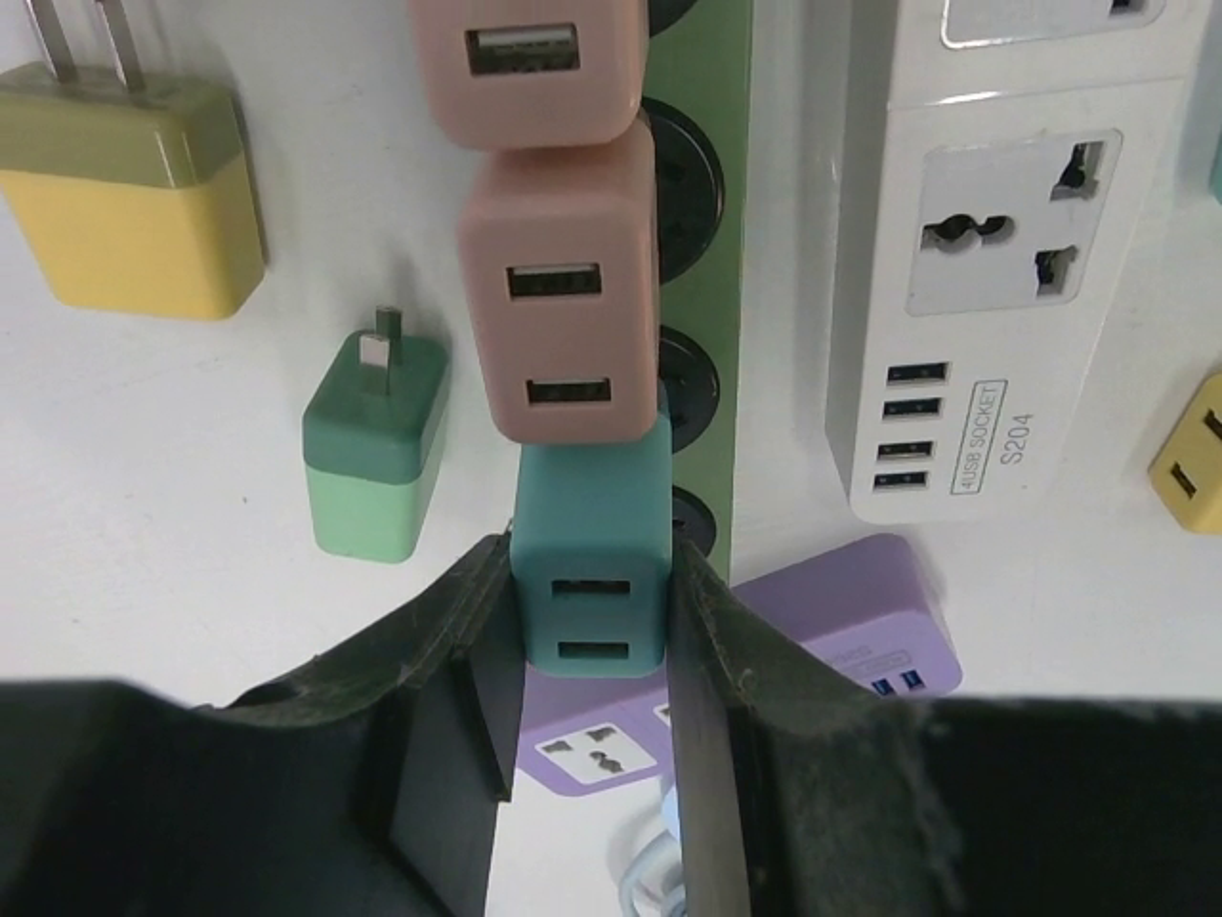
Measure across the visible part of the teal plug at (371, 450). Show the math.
Actual size: about 6.3 cm
Edges: (364, 559), (381, 309)
Size in the image = sqrt((381 - 364)^2 + (559 - 309)^2) = 251 px
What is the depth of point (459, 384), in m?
0.202
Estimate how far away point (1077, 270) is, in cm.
14.4
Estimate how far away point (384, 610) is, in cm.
26.7
